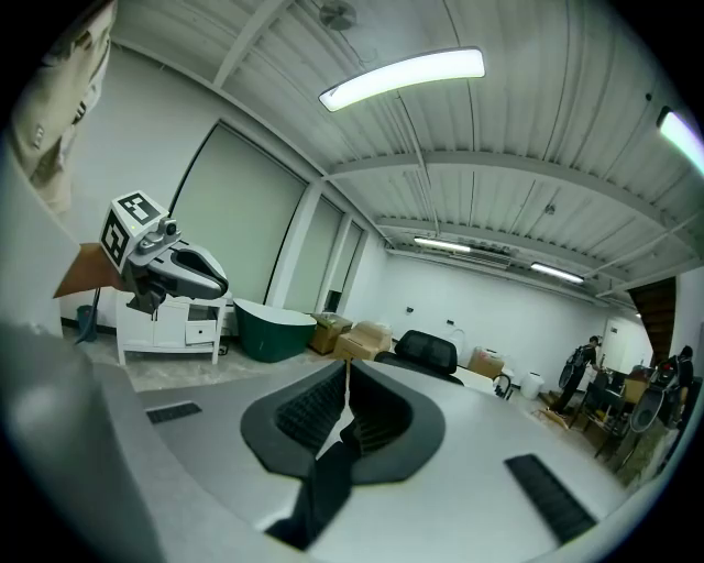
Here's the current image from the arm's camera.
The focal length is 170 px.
- excess range of the spot at (244, 252) relative to the spot at (457, 379): 1.30 metres
- depth at the spot at (256, 263): 2.22 metres
- viewer distance to the spot at (488, 375): 2.61 metres
- the spot at (398, 225) camera distance: 3.48 metres
- the spot at (380, 265) depth estimate: 4.78 metres
